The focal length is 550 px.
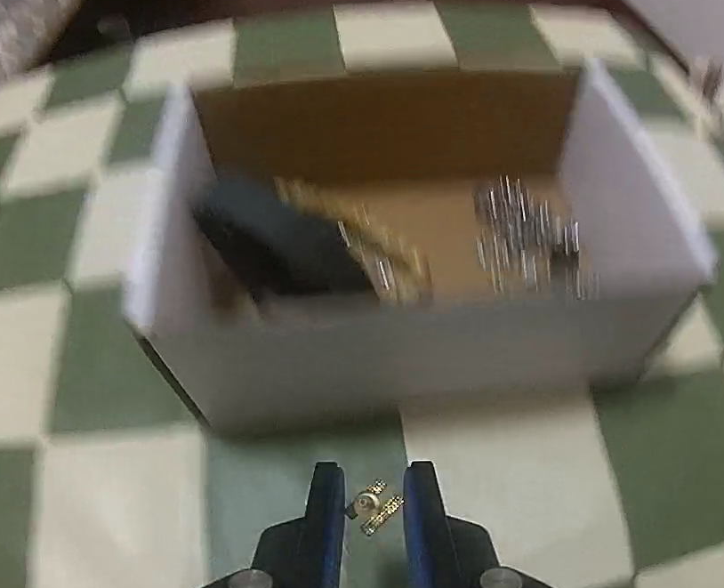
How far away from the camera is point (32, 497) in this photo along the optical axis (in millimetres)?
186

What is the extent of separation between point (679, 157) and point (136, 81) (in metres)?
0.369

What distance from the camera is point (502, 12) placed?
1.278ft

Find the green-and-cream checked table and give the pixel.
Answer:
(28, 372)

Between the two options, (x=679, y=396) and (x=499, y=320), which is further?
(x=679, y=396)

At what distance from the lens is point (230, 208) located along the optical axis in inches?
7.62

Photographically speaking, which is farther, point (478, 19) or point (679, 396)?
point (478, 19)

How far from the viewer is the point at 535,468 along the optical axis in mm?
190

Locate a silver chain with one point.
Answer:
(526,229)

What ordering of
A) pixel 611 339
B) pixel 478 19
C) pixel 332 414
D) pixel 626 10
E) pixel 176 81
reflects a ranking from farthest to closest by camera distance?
pixel 626 10, pixel 478 19, pixel 176 81, pixel 332 414, pixel 611 339

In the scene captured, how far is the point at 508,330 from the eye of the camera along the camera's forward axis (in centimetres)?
16.5

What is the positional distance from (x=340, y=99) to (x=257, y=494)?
166 millimetres

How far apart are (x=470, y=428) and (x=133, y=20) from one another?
1.622 metres

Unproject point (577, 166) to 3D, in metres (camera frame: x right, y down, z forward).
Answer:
(0.104, -0.063, 0.245)

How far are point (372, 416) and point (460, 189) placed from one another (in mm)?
127

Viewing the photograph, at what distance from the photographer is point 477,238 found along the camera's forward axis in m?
0.252

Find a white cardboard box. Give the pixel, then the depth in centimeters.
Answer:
(420, 345), 16.6 centimeters

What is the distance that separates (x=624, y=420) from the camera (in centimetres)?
19.9

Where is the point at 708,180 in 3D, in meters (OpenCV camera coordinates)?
(0.210, -0.073, 0.279)

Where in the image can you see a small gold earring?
(370, 503)

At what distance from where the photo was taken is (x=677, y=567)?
0.163 m

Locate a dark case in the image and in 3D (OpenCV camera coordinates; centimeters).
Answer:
(277, 247), at (-2.9, -1.6, 19.0)
